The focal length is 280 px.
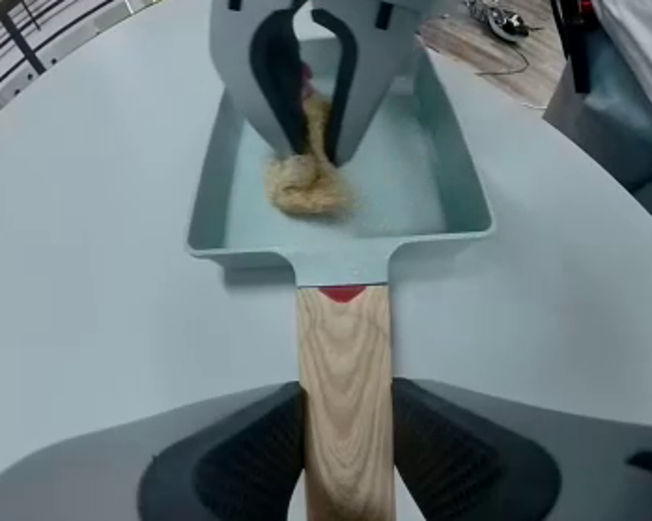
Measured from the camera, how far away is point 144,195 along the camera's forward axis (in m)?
0.20

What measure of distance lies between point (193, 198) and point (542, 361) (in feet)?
0.72

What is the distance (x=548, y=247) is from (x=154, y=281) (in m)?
0.26

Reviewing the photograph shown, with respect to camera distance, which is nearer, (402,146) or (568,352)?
(568,352)

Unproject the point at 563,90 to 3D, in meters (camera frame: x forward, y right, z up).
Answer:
(0.246, 0.294, 0.211)

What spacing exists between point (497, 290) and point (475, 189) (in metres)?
0.06

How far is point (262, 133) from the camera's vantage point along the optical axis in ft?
0.49

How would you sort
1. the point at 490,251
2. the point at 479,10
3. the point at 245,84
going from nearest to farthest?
the point at 245,84
the point at 490,251
the point at 479,10

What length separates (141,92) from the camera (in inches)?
10.23

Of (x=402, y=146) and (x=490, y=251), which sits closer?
(x=490, y=251)

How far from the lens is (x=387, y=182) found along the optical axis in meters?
0.18

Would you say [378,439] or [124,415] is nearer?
[378,439]

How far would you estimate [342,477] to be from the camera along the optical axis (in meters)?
0.09

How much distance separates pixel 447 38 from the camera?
1117mm

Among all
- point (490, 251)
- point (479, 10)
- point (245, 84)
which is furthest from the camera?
point (479, 10)

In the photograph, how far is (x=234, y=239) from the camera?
6.85 inches

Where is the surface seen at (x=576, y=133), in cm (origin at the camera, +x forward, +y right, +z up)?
(25.6, 31.3, 15.8)

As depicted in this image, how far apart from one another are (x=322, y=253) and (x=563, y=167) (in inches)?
8.67

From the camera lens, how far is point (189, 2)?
0.37m

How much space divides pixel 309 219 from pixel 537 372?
165 mm

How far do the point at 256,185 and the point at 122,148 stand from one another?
0.511ft

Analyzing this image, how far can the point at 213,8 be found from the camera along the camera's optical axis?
0.10 metres

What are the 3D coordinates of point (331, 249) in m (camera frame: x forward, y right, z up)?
(0.126, 0.002, 0.005)
